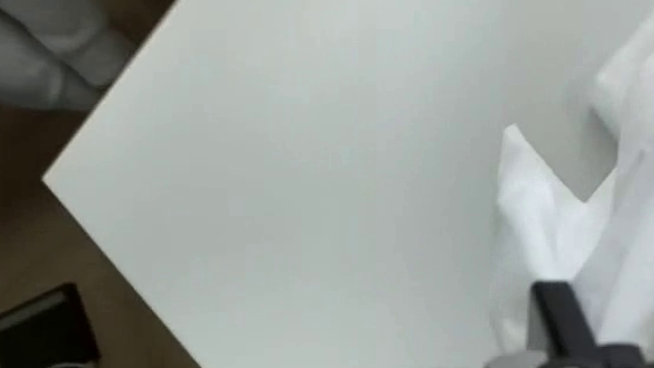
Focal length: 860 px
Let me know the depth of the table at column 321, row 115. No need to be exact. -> 49 centimetres
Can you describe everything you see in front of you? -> I see a smooth white flat surface with one corner pointing left, and a crumpled white tissue or thin cloth on the right. Beyond the surface is a brown area, with a pale grey object at the top left and a dark object at the bottom left. Part of a black gripper shows at the bottom right.
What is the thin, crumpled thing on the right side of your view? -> A white tissue or thin cloth
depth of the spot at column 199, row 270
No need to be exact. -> 52 centimetres
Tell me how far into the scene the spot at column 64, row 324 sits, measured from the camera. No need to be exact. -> 146 centimetres
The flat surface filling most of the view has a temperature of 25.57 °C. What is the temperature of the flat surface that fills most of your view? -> 25.57 °C
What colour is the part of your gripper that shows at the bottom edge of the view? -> Black
